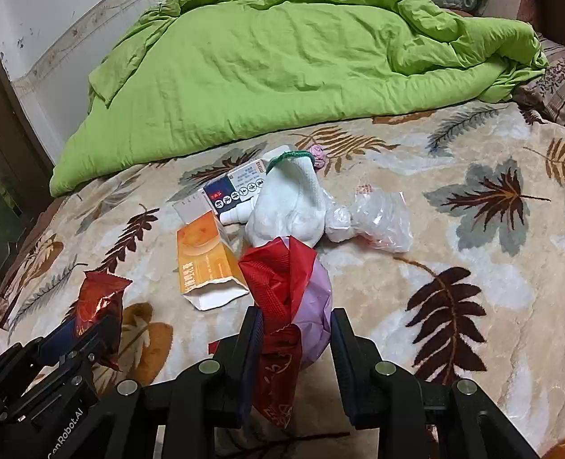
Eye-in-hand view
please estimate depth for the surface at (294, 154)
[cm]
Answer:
20.6 centimeters
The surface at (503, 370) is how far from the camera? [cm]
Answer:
11.1 centimeters
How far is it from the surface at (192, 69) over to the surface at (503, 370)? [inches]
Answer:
26.0 inches
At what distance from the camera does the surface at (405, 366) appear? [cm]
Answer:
14.1 centimeters
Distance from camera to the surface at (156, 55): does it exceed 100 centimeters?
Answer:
nope
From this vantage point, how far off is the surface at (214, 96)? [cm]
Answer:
48.7 centimeters
